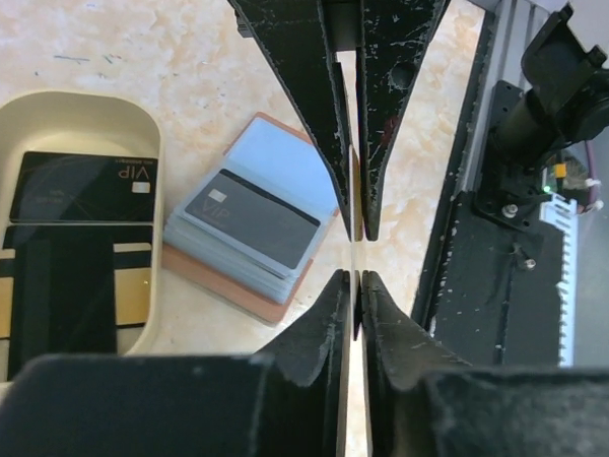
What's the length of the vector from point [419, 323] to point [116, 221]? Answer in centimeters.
approximately 26.2 centimeters

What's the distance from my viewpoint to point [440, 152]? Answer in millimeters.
approximately 424 millimeters

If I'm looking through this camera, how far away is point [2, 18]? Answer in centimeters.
approximately 37.8 centimeters

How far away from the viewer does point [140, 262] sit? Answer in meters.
approximately 0.299 meters

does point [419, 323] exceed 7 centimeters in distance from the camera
yes

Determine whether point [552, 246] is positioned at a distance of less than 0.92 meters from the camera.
yes

